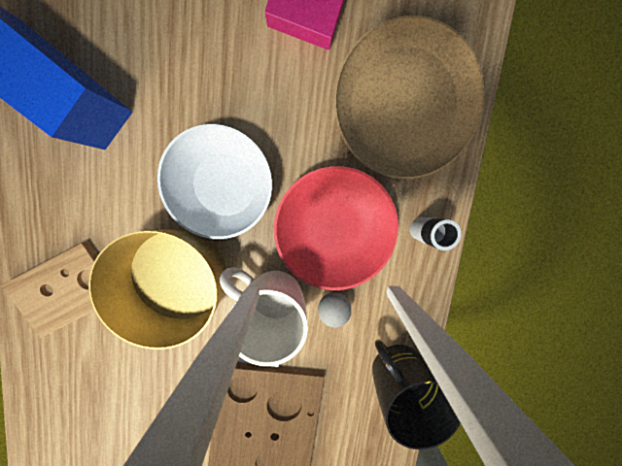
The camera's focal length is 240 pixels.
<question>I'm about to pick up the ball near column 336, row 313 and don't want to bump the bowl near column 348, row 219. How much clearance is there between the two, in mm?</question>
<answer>9</answer>
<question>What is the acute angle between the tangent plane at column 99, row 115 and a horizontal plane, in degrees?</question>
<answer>90</answer>
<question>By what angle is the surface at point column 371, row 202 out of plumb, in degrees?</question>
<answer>50</answer>
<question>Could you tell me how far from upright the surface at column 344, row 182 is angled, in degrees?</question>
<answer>47</answer>
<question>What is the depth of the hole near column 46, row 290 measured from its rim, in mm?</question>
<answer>6</answer>
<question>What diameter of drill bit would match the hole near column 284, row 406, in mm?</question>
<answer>46</answer>
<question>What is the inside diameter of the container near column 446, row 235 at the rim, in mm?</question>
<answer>24</answer>
